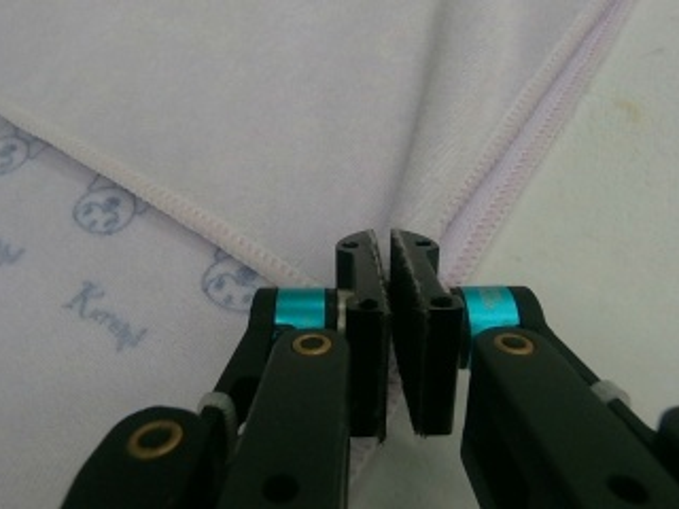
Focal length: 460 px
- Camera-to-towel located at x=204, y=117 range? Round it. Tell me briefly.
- The depth is 16 cm.
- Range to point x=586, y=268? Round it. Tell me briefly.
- Maybe 12 cm.
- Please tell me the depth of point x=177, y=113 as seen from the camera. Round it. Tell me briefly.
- Around 16 cm.
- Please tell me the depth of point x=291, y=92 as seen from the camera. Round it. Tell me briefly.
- It's roughly 16 cm from the lens.
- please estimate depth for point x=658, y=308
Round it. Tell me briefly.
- 11 cm.
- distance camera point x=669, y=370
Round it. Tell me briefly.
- Approximately 10 cm.
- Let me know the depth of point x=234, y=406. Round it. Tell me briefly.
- 7 cm or so.
